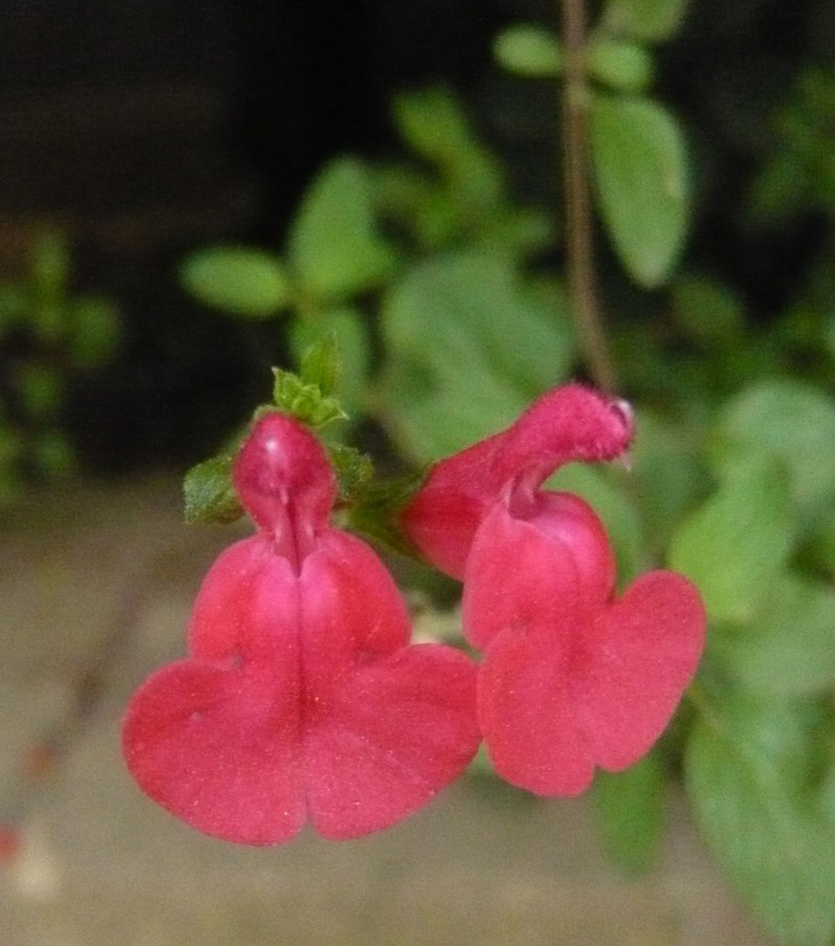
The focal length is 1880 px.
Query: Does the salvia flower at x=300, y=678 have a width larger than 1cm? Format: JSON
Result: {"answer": true}
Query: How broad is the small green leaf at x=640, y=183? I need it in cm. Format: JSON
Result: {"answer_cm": 0.8}
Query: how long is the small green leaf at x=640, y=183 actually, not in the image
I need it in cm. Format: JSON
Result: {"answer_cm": 1.7}
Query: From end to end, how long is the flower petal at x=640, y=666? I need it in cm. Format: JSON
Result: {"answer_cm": 1.3}
